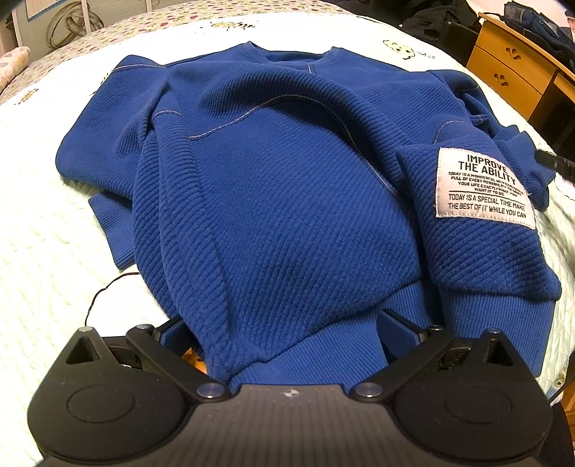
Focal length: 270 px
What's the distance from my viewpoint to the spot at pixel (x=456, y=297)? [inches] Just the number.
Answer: 5.3
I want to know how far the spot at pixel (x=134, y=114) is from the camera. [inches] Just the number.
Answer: 8.8
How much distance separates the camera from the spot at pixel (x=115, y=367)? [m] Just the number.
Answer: 0.062
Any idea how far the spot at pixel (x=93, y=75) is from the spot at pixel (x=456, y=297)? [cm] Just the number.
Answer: 65.7
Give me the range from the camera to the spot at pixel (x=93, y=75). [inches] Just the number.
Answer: 13.6
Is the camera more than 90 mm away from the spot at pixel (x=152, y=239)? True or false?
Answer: True
